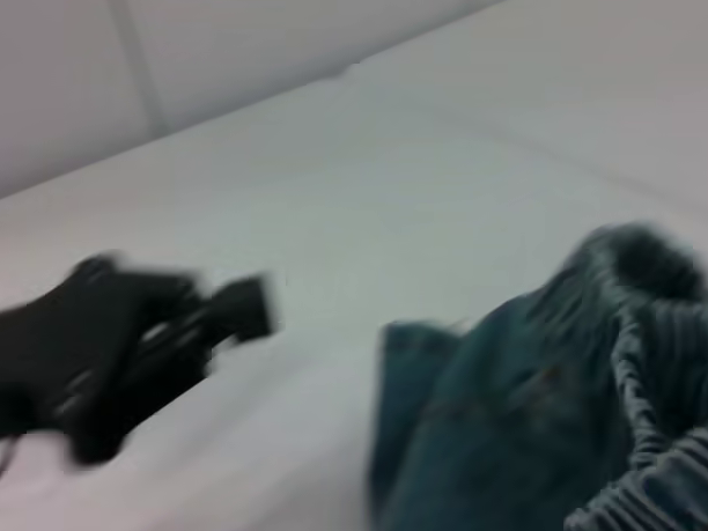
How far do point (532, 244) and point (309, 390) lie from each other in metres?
0.168

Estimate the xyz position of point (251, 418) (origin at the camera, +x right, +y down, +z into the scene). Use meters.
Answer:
(-0.052, 0.078, 0.359)

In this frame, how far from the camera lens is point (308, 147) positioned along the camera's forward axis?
621 mm

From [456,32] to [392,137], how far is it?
0.261 m

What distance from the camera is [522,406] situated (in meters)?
0.255

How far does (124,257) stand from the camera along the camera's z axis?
523 millimetres

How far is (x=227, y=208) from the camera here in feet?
1.818

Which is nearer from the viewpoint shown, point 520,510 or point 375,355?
point 520,510

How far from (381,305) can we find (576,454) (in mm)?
187

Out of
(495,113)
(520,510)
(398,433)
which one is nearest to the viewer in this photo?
(520,510)

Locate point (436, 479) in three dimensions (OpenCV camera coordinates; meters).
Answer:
(0.029, 0.076, 0.248)

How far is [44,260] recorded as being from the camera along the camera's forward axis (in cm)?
54.2

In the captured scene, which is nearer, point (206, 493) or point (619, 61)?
point (206, 493)

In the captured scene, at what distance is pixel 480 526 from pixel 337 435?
0.116m

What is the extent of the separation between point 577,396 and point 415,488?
67 millimetres

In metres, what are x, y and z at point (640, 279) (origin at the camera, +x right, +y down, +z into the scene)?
(0.108, 0.005, 0.264)

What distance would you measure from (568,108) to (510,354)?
0.362 metres

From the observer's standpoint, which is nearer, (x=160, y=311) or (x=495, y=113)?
(x=160, y=311)

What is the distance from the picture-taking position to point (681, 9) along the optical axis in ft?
2.333

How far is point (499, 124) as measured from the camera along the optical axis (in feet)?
1.899

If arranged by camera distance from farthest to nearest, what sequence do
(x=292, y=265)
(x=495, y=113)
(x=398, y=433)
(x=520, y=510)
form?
(x=495, y=113)
(x=292, y=265)
(x=398, y=433)
(x=520, y=510)

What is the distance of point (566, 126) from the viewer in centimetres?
55.0

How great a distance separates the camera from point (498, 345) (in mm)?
283
